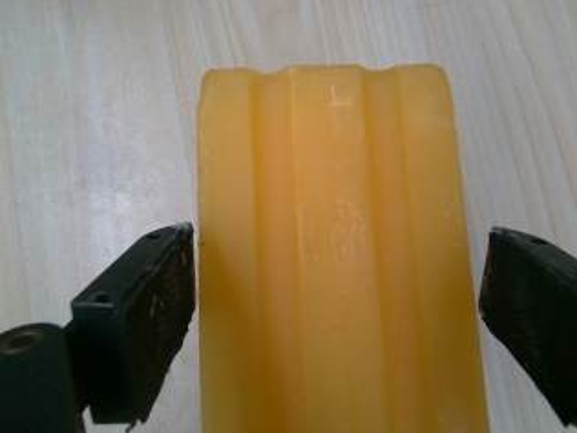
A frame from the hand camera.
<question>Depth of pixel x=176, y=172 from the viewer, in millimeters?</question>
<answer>~189 millimeters</answer>
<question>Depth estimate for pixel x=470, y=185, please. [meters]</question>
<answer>~0.189 meters</answer>
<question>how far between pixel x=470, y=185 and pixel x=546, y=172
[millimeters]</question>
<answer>~39 millimeters</answer>
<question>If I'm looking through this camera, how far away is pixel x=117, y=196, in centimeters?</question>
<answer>~18.7 centimeters</answer>
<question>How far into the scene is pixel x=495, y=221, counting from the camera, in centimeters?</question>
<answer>~18.7 centimeters</answer>
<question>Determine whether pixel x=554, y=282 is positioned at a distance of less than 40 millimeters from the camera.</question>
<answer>no</answer>
